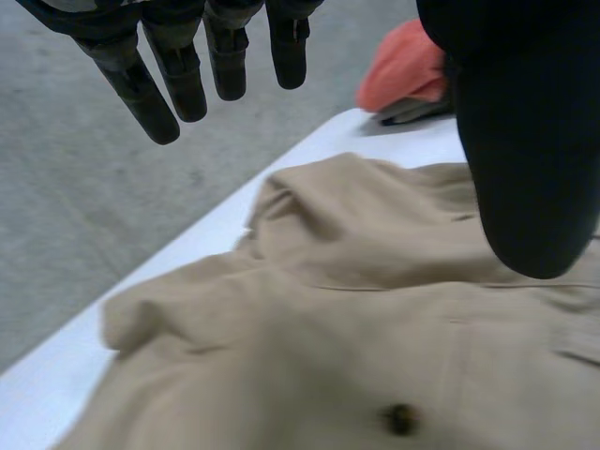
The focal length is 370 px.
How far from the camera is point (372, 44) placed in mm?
1046

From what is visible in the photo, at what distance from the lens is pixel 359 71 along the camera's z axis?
1018 mm

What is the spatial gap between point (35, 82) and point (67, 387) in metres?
0.424

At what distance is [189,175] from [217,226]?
0.424ft

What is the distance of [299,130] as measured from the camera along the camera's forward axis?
885mm

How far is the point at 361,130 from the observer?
74.0 cm

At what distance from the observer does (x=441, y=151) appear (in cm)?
50.0

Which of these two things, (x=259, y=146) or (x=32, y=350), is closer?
(x=32, y=350)

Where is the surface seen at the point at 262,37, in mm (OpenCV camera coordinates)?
(-84, -412, 791)

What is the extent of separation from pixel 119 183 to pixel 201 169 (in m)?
0.158

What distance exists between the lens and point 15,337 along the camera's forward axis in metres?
0.538

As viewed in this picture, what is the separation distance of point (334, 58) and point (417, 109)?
42.2cm

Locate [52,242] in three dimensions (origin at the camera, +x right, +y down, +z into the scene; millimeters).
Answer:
(-381, 22, 559)

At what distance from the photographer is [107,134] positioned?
0.601m

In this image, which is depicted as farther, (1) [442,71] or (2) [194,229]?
(2) [194,229]

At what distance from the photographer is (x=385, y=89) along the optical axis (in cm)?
60.1

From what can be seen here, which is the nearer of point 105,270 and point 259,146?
point 105,270
